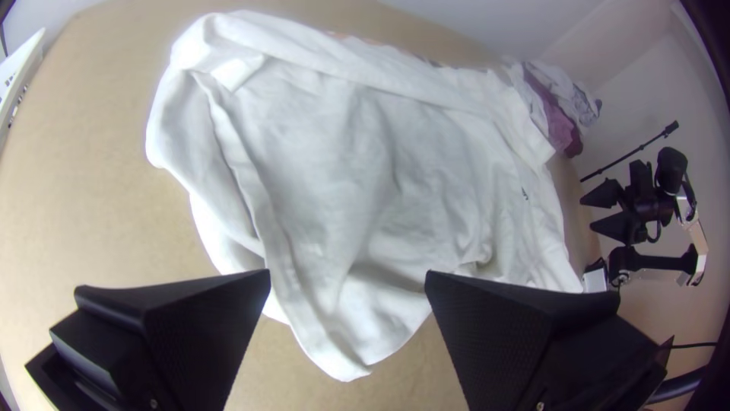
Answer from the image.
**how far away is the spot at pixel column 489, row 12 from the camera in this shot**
about 0.529 meters

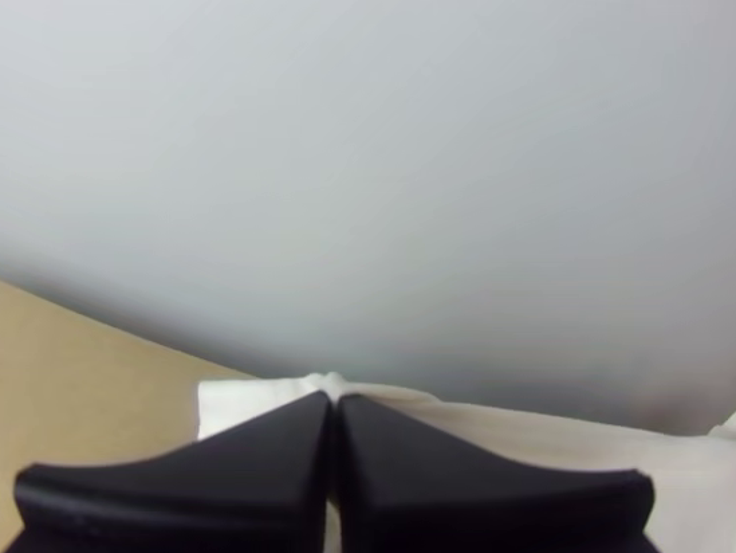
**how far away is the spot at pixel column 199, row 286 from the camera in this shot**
about 0.455 meters

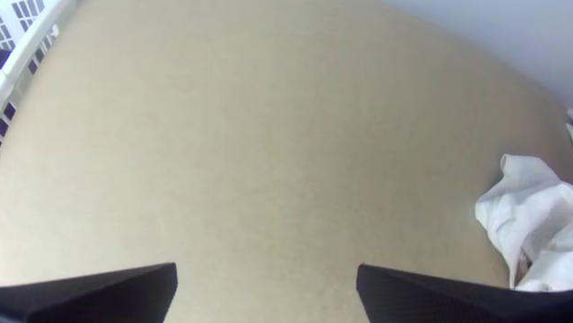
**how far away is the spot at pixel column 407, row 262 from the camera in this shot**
about 0.261 meters

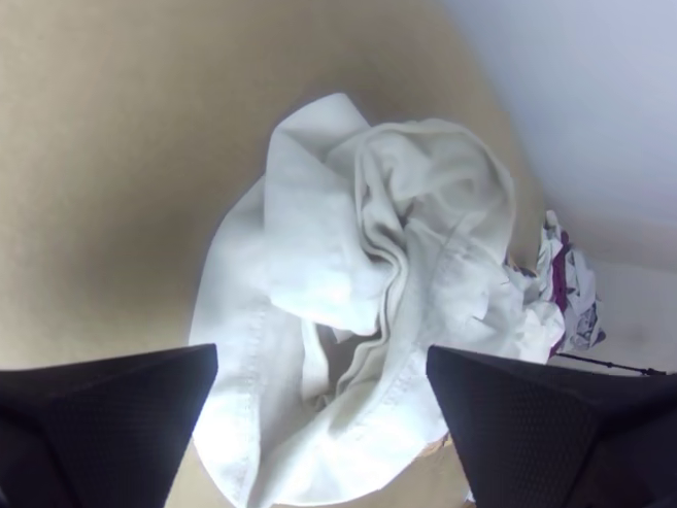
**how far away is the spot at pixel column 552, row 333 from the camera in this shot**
about 0.425 meters

